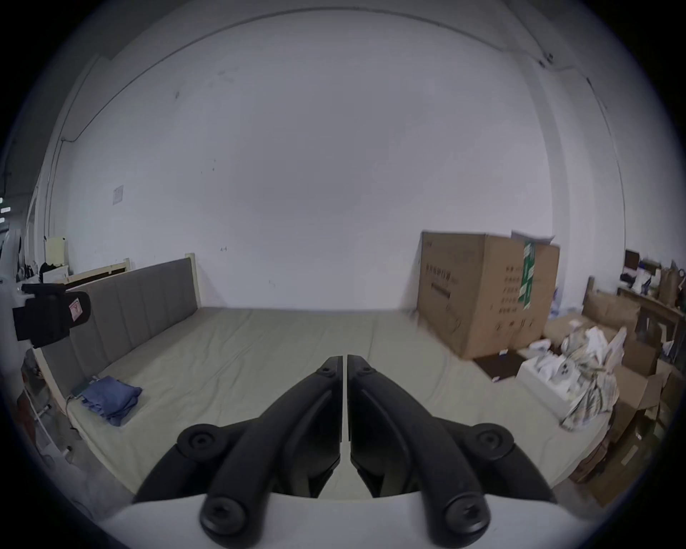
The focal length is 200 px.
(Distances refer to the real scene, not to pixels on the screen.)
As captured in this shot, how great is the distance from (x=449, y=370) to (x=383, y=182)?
102.7 centimetres

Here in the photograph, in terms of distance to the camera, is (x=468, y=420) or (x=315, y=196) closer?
(x=468, y=420)

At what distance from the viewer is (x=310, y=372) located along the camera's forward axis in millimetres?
644

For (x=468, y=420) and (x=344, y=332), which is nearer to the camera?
(x=468, y=420)

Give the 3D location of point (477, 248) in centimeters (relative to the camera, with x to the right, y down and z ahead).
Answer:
(49.2, -9.5, 63.6)

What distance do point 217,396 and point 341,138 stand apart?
137.2 cm

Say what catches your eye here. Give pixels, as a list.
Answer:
- shirt [109,395]

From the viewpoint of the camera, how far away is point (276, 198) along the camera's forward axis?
43.94 inches

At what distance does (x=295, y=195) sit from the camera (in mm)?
1116

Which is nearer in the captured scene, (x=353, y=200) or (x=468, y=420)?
(x=468, y=420)

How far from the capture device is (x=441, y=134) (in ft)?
3.36

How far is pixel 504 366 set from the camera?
0.58 metres

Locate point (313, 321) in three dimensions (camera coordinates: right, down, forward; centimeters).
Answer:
(-15.6, 25.4, 107.0)

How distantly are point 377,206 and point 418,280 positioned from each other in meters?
0.52

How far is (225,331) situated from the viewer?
89.2cm

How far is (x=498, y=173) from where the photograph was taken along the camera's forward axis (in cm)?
106.4

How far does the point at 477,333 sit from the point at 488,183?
3.569 ft

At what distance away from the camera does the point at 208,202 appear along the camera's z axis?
1100 millimetres
